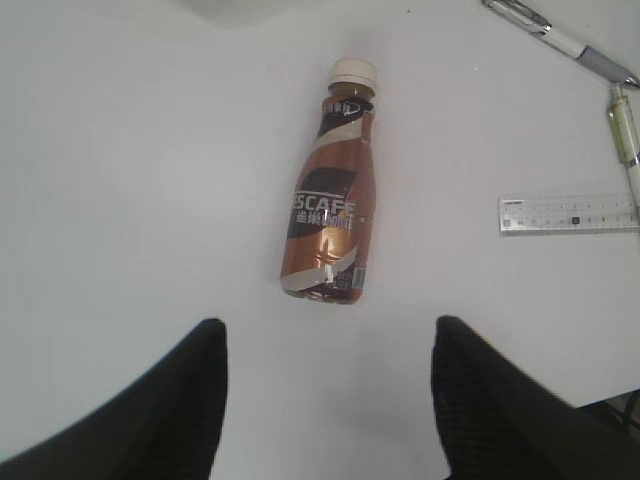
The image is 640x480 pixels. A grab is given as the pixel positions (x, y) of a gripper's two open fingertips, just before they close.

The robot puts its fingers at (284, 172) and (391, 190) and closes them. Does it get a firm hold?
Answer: Yes

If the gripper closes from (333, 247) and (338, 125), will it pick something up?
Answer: No

